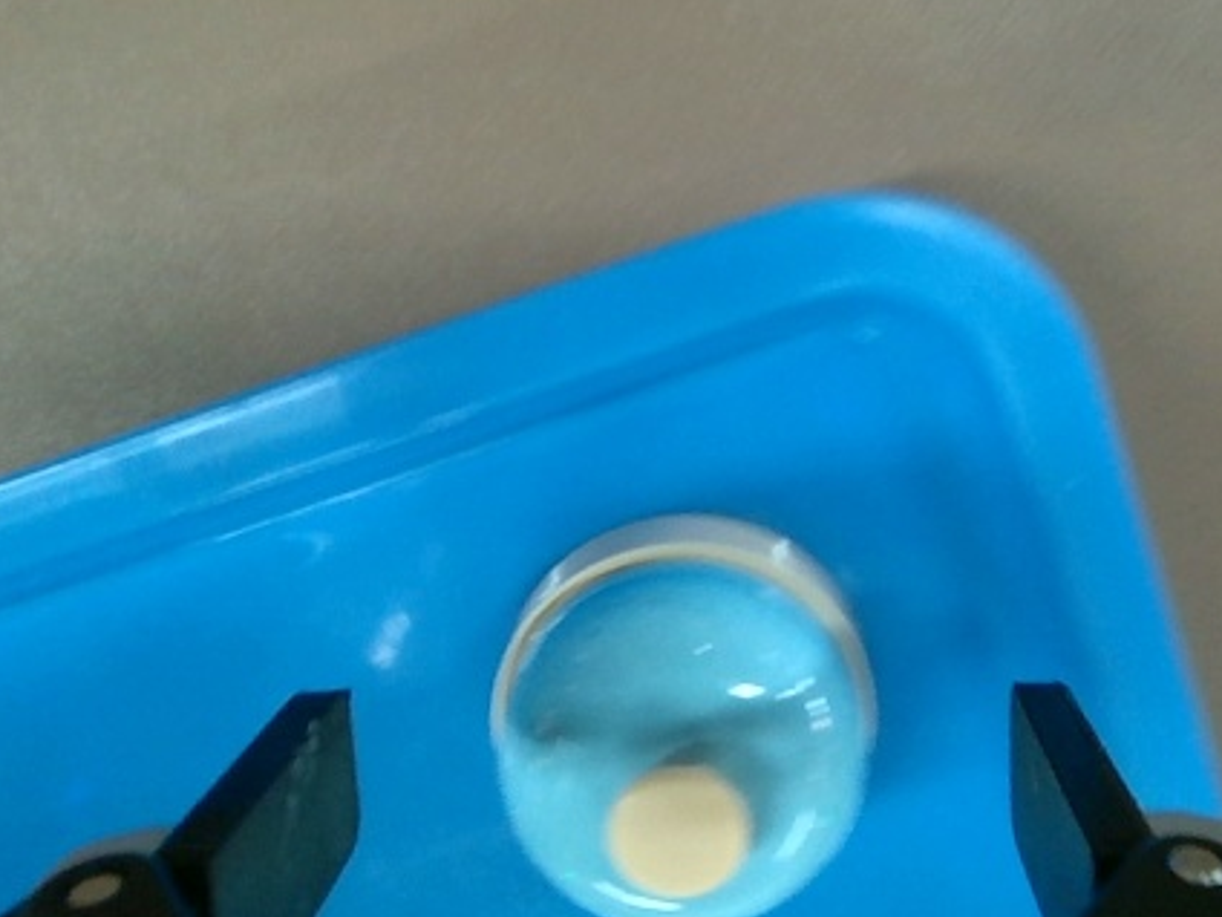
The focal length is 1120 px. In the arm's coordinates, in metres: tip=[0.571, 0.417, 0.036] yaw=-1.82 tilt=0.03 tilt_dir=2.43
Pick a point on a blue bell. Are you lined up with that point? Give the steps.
Blue bell: pixel (684, 690)
Where the gripper would land: (682, 707)
Offset right in the picture ~ 0.000 m
Offset up in the picture ~ 0.003 m
Picture right, in the arm's axes = (cos(yaw), sin(yaw)) = (cos(-1.82), sin(-1.82)) = (-0.247, -0.969)
Picture up, in the arm's axes = (-sin(yaw), cos(yaw)) = (0.969, -0.247)
Move = offset right * picture right + offset up * picture up = 0.000 * (-0.247, -0.969) + 0.003 * (0.969, -0.247) = (0.003, -0.001) m
New position = tip + move = (0.571, 0.417) + (0.003, -0.001) = (0.574, 0.416) m
Distance to move = sqrt(0.003**2 + (-0.001)**2) = 0.003 m
Lined up (within 0.02 m)? 0.003 < 0.02, so yes
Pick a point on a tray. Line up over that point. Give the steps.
Tray: pixel (177, 557)
Where the gripper would land: (682, 707)
Offset right in the picture ~ -0.091 m
Offset up in the picture ~ 0.011 m
Picture right, in the arm's axes = (cos(yaw), sin(yaw)) = (cos(-1.82), sin(-1.82)) = (-0.247, -0.969)
Picture up, in the arm's axes = (-sin(yaw), cos(yaw)) = (0.969, -0.247)
Move = offset right * picture right + offset up * picture up = -0.091 * (-0.247, -0.969) + 0.011 * (0.969, -0.247) = (0.033, 0.085) m
New position = tip + move = (0.571, 0.417) + (0.033, 0.085) = (0.604, 0.502) m
Distance to move = sqrt(0.033**2 + 0.085**2) = 0.091 m
Lined up before the move (within 0.02 m)? 0.091 >= 0.02, so no
